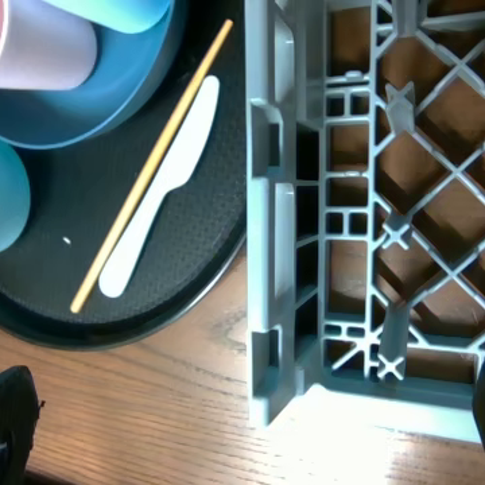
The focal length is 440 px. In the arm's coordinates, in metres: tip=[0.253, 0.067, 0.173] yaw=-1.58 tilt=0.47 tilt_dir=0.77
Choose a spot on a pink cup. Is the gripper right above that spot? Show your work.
Pink cup: at (27, 49)
Spot straight below the gripper: (355, 271)
Gap right in the image ~ -0.179 m
Gap up in the image ~ 0.127 m
Image right, in the arm's axes = (cos(yaw), sin(yaw)) = (cos(-1.58), sin(-1.58)) = (-0.009, -1.000)
Image up, in the arm's axes = (-sin(yaw), cos(yaw)) = (1.000, -0.009)
Move = gap right * image right + gap up * image up = -0.179 * (-0.009, -1.000) + 0.127 * (1.000, -0.009) = (0.129, 0.178) m
Goal = tip + move = (0.253, 0.067) + (0.129, 0.178) = (0.382, 0.245) m
Length of the move = sqrt(0.129**2 + 0.178**2) = 0.220 m
Lined up (within 0.02 m)? 0.220 >= 0.02, so no
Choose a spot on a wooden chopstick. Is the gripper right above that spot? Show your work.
Wooden chopstick: at (135, 197)
Spot straight below the gripper: (355, 271)
Gap right in the image ~ -0.152 m
Gap up in the image ~ 0.044 m
Image right, in the arm's axes = (cos(yaw), sin(yaw)) = (cos(-1.58), sin(-1.58)) = (-0.009, -1.000)
Image up, in the arm's axes = (-sin(yaw), cos(yaw)) = (1.000, -0.009)
Move = gap right * image right + gap up * image up = -0.152 * (-0.009, -1.000) + 0.044 * (1.000, -0.009) = (0.045, 0.152) m
Goal = tip + move = (0.253, 0.067) + (0.045, 0.152) = (0.298, 0.219) m
Length of the move = sqrt(0.045**2 + 0.152**2) = 0.159 m
Lined up (within 0.02 m)? 0.159 >= 0.02, so no
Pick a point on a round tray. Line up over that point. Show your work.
Round tray: at (18, 288)
Spot straight below the gripper: (355, 271)
Gap right in the image ~ -0.276 m
Gap up in the image ~ -0.034 m
Image right, in the arm's axes = (cos(yaw), sin(yaw)) = (cos(-1.58), sin(-1.58)) = (-0.009, -1.000)
Image up, in the arm's axes = (-sin(yaw), cos(yaw)) = (1.000, -0.009)
Move = gap right * image right + gap up * image up = -0.276 * (-0.009, -1.000) + (-0.034) * (1.000, -0.009) = (-0.032, 0.276) m
Goal = tip + move = (0.253, 0.067) + (-0.032, 0.276) = (0.221, 0.343) m
Length of the move = sqrt((-0.032)**2 + 0.276**2) = 0.278 m
Lined up already (within 0.02 m)? 0.278 >= 0.02, so no
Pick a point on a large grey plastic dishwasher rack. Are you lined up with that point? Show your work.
Large grey plastic dishwasher rack: at (302, 101)
Spot straight below the gripper: (355, 271)
Gap right in the image ~ -0.022 m
Gap up in the image ~ 0.090 m
Image right, in the arm's axes = (cos(yaw), sin(yaw)) = (cos(-1.58), sin(-1.58)) = (-0.009, -1.000)
Image up, in the arm's axes = (-sin(yaw), cos(yaw)) = (1.000, -0.009)
Move = gap right * image right + gap up * image up = -0.022 * (-0.009, -1.000) + 0.090 * (1.000, -0.009) = (0.090, 0.021) m
Goal = tip + move = (0.253, 0.067) + (0.090, 0.021) = (0.343, 0.088) m
Length of the move = sqrt(0.090**2 + 0.021**2) = 0.092 m
Lined up (within 0.02 m)? 0.092 >= 0.02, so no
